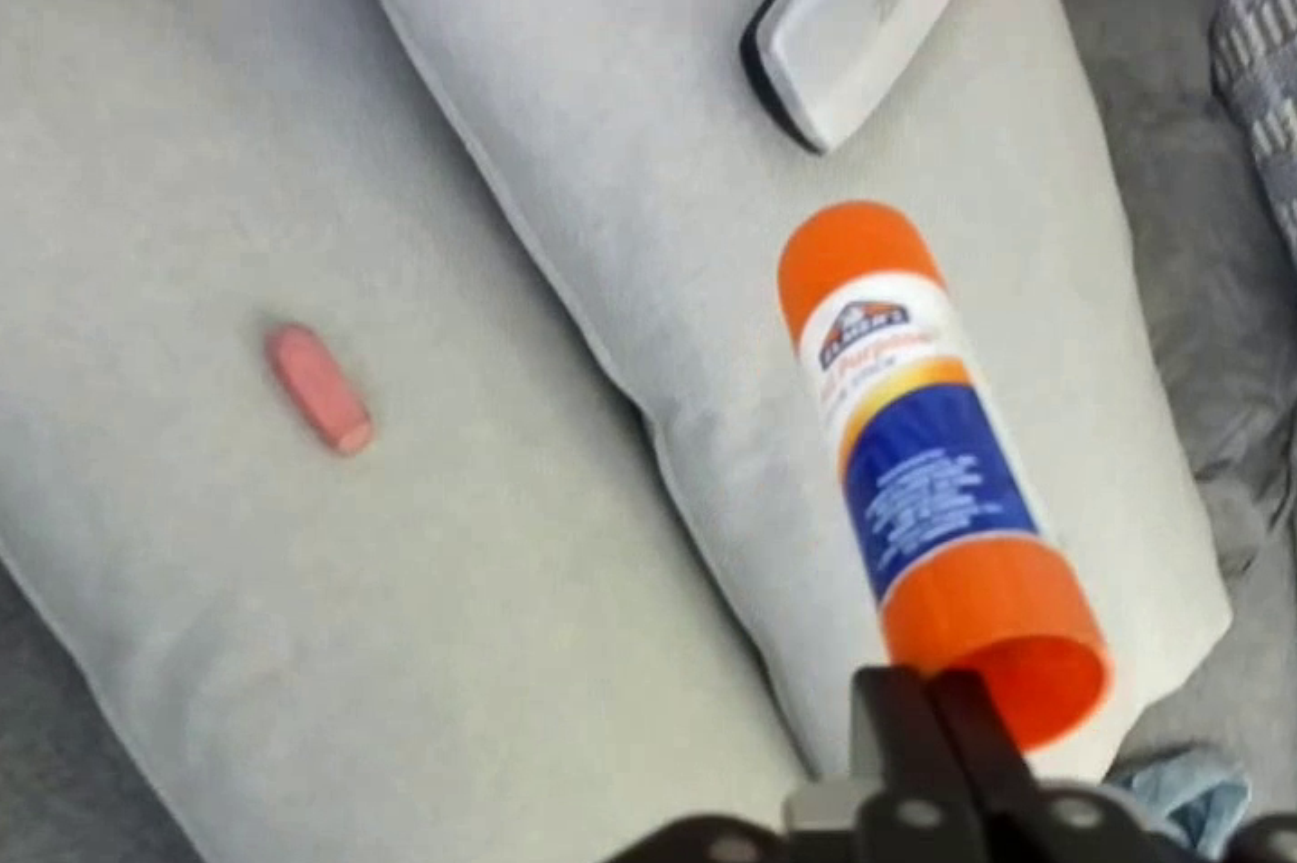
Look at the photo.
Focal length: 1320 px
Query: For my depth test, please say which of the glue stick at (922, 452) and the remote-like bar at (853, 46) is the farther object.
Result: the remote-like bar
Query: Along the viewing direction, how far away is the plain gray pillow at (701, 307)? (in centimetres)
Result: 59.0 centimetres
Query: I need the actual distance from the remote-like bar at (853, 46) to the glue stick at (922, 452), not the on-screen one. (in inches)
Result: 16.1 inches
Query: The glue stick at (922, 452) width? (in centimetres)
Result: 2.4 centimetres
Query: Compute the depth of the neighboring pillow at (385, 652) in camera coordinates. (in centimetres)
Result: 62.2 centimetres
